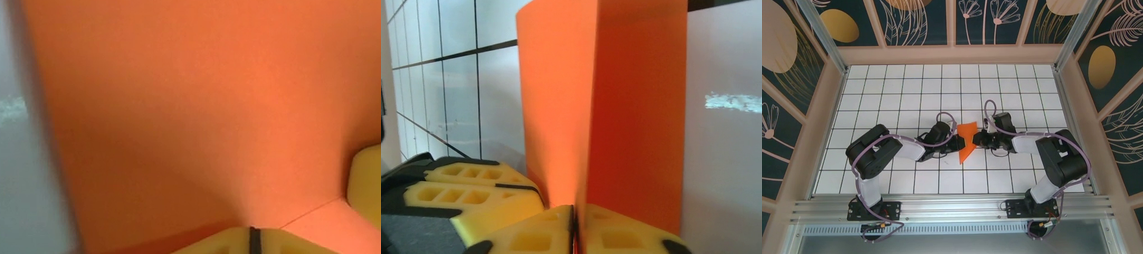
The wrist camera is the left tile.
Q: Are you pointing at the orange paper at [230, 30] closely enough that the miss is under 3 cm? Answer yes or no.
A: No.
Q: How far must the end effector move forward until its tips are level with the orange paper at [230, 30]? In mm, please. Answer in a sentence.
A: The fingertips would draw even with the orange paper at [230, 30] after a forward move of 21 mm.
